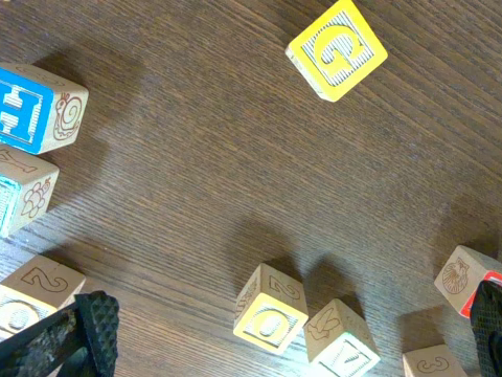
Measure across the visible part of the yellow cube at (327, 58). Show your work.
Physical size ≈ 3.2 cm
Edge pixels: (305, 77), (367, 25)
Size in pixels = √((367 - 305)² + (77 - 25)²) = 81 px
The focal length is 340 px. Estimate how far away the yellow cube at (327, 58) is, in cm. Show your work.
Distance from the camera = focal length · physical size / size in pixels = 340 · 3.2 / 81 = 13.4 cm
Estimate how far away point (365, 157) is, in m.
0.185
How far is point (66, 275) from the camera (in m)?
0.189
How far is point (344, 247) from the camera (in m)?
0.201
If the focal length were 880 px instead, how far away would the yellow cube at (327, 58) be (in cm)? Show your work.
Distance from the camera = focal length · physical size / size in pixels = 880 · 3.2 / 81 = 34.8 cm
